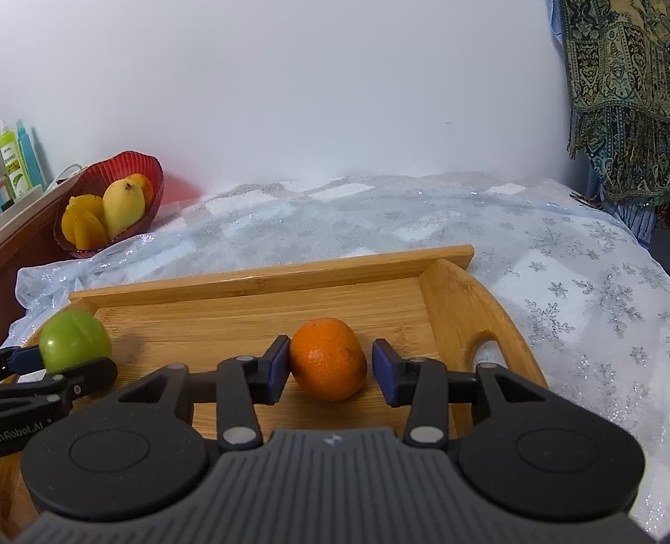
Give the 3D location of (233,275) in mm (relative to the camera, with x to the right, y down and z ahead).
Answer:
(-75, 3, 229)

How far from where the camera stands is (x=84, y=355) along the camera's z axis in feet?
0.493

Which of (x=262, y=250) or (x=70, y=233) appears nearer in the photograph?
(x=262, y=250)

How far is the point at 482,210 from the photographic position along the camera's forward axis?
31.9cm

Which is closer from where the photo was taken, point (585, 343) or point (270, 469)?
point (270, 469)

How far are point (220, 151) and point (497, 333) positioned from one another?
518mm

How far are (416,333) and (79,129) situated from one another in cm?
73.4

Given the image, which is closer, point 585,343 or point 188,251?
point 585,343

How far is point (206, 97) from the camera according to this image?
446 millimetres

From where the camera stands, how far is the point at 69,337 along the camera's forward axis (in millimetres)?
147

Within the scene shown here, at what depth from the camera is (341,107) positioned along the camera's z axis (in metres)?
0.452

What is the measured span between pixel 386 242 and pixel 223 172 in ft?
1.239

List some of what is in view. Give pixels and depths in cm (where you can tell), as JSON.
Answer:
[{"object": "orange tangerine", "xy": [327, 357], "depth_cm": 13.5}, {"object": "bowl", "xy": [153, 172], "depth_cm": 43.4}, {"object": "apple", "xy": [74, 341], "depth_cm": 14.8}, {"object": "patterned fabric", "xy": [626, 87]}, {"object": "pale glittery cloth", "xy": [574, 267], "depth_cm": 21.8}]

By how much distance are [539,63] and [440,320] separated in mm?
494

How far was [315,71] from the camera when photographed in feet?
1.375

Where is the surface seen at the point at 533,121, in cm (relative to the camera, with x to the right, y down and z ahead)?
(34.0, -25.5, 42.4)

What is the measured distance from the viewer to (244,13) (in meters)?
0.359

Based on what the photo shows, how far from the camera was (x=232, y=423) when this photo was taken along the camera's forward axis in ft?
0.203
